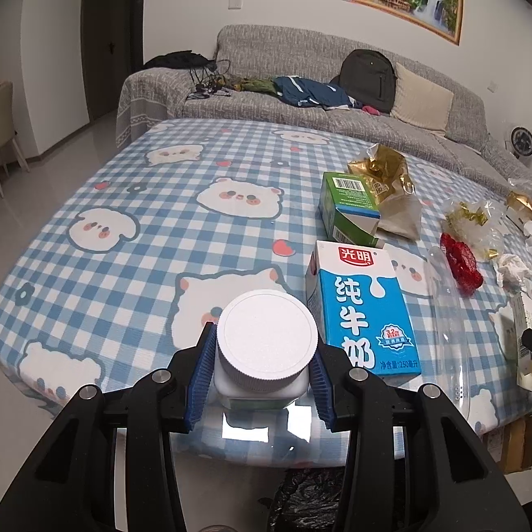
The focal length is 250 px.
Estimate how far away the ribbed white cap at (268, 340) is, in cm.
8.8
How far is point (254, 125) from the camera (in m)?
0.495
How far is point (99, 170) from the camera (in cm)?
33.8
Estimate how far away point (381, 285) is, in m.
0.166
